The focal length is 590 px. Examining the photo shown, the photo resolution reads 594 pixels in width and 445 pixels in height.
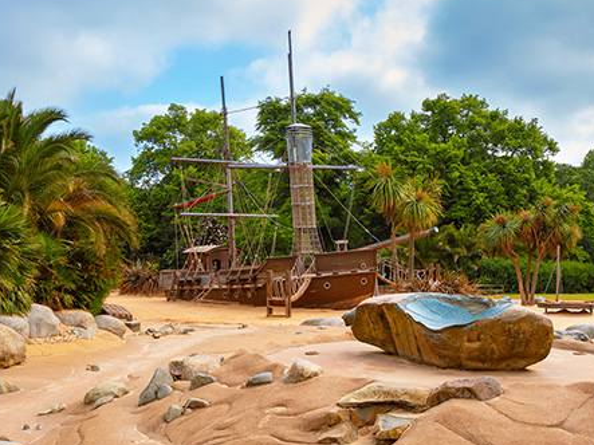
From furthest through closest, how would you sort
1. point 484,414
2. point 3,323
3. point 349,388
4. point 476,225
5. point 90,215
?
point 476,225 > point 90,215 > point 3,323 > point 349,388 > point 484,414

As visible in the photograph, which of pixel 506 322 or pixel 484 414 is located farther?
pixel 506 322

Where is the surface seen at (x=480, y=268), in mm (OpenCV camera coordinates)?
(10056, 2528, 31559)

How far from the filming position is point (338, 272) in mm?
23154

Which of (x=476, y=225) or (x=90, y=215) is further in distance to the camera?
(x=476, y=225)

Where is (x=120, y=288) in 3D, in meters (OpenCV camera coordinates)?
(-11.94, 4.48, 40.99)

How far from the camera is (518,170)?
115 feet

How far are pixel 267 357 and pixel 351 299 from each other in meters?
15.4

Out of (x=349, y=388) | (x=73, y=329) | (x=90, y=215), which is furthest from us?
(x=90, y=215)

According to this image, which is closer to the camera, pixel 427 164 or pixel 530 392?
pixel 530 392

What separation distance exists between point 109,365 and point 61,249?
4513 mm

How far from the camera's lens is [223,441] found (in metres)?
5.23

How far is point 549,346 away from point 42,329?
9287 mm

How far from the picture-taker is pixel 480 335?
6.60 metres

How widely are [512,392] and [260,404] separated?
93.5 inches

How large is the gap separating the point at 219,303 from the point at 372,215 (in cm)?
1434

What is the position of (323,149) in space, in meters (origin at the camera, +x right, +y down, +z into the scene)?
(1.70, -4.55, 36.43)

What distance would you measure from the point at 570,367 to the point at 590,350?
198 centimetres

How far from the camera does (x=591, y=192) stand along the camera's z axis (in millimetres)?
47190

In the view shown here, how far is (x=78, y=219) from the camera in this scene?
15746 millimetres

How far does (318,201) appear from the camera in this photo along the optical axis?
1389 inches

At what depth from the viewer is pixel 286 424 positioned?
5.29 meters

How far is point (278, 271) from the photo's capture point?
972 inches
